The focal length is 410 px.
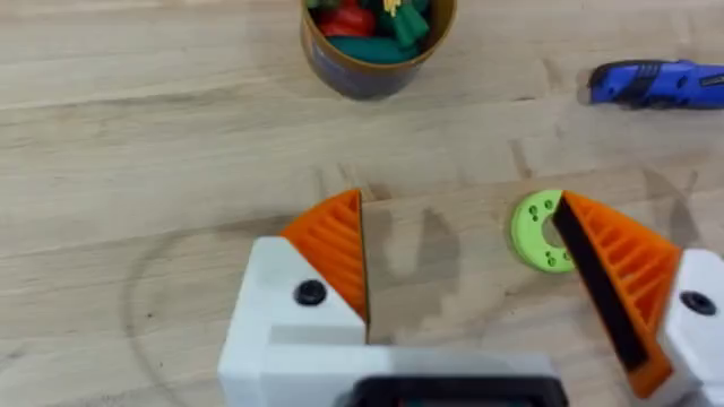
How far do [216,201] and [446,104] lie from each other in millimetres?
224

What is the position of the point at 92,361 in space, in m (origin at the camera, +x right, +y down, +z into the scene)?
(-0.208, 0.120, 0.321)

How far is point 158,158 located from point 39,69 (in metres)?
0.117

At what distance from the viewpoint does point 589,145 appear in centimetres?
41.2

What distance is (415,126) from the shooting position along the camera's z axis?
1.241ft

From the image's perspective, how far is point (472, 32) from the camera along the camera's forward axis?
15.35 inches

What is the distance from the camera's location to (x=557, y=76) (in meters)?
0.407

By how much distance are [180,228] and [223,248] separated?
0.038 meters

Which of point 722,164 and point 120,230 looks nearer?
point 120,230

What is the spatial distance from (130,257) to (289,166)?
0.145 metres

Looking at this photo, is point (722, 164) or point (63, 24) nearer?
point (63, 24)

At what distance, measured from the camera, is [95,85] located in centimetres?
33.7

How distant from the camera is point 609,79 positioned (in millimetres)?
382

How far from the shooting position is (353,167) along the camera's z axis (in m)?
0.365

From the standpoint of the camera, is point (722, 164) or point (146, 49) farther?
point (722, 164)

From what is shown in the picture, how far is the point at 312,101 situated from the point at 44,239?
238 millimetres

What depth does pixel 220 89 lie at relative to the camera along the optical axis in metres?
0.351

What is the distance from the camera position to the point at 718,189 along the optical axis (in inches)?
17.19

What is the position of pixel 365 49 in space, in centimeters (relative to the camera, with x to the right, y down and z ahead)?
(0.6, -12.3, 31.9)

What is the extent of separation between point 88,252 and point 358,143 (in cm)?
23.5

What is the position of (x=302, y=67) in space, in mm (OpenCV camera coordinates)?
(-49, -124, 363)
